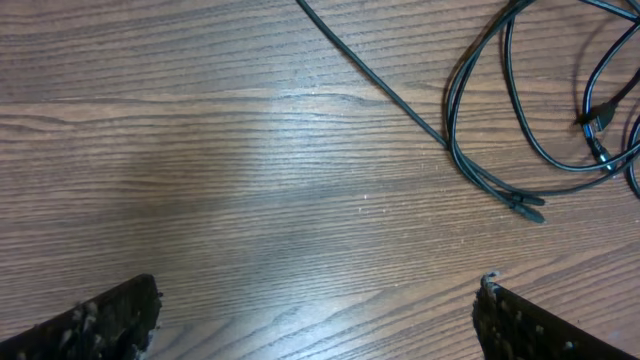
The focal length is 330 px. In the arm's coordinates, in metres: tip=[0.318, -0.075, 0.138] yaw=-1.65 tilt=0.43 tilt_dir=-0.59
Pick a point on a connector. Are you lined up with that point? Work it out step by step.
Connector: at (530, 213)
Where the gripper would land: (275, 209)
Gap right in the picture ≈ 0.226 m
Gap up in the picture ≈ -0.010 m
Picture right, in the arm's axes = (cos(yaw), sin(yaw)) = (cos(-1.65), sin(-1.65)) = (-0.079, -0.997)
Picture up, in the arm's axes = (-sin(yaw), cos(yaw)) = (0.997, -0.079)
Move = gap right · picture right + gap up · picture up = 0.226 · (-0.079, -0.997) + (-0.010) · (0.997, -0.079) = (-0.028, -0.225) m
Goal = tip + move = (0.318, -0.075) + (-0.028, -0.225) = (0.290, -0.300) m
Distance to move = √((-0.028)² + (-0.225)²) = 0.227 m
Lined up (within 0.02 m)? 0.227 ≥ 0.02, so no
